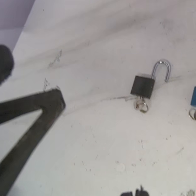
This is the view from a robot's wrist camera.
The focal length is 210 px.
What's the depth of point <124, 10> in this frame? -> 38.5 cm
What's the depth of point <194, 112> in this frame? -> 26.8 cm
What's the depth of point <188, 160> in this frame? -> 26.0 cm
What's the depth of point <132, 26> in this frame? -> 36.6 cm
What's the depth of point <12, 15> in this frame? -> 60.6 cm
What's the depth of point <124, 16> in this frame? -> 38.2 cm
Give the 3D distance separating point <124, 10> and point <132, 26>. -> 4.0 cm
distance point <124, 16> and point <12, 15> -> 36.0 cm
